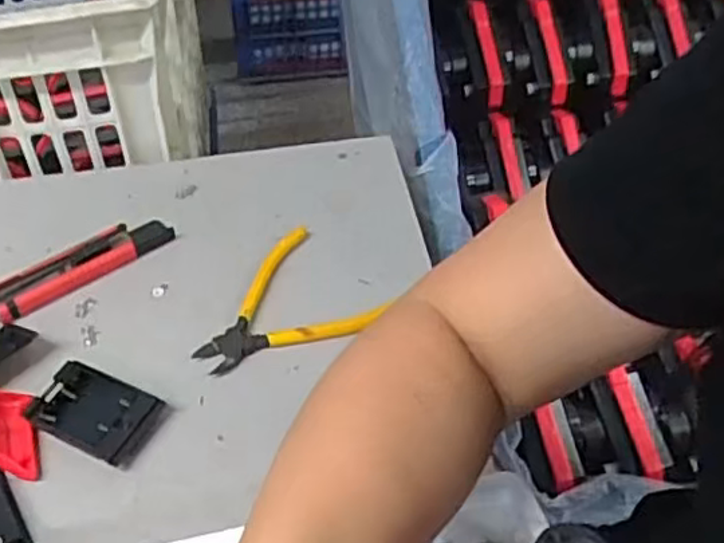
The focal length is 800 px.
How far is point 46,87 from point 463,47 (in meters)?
0.54

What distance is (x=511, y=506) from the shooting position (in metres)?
0.43

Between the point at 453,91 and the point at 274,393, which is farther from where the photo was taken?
the point at 453,91

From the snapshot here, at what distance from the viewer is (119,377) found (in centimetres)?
52.6

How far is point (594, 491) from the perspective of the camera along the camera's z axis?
0.69 m

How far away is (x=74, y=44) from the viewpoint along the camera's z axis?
0.64 m

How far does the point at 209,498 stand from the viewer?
1.522 feet

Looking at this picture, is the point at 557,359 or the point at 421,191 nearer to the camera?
the point at 557,359

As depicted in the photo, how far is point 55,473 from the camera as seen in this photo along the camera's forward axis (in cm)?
47.4

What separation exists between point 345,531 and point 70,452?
271 mm

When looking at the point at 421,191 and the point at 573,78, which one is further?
the point at 573,78

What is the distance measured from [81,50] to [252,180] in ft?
0.59

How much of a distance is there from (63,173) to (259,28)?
57.63 inches

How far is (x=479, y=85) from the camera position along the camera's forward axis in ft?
3.29

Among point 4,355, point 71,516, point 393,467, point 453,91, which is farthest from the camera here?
point 453,91

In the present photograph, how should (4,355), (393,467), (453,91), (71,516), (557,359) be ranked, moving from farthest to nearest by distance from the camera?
1. (453,91)
2. (4,355)
3. (71,516)
4. (557,359)
5. (393,467)

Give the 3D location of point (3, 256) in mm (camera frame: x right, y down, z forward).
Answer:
(-298, -13, 632)

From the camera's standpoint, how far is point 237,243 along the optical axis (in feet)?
2.12

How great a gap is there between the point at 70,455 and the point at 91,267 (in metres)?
0.17

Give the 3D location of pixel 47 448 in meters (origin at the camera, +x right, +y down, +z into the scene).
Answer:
(-0.200, 0.113, 0.485)

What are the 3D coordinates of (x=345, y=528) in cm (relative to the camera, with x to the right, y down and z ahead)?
(-0.6, 9.1, 28.0)

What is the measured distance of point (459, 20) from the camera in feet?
3.34

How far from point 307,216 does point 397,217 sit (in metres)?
0.07
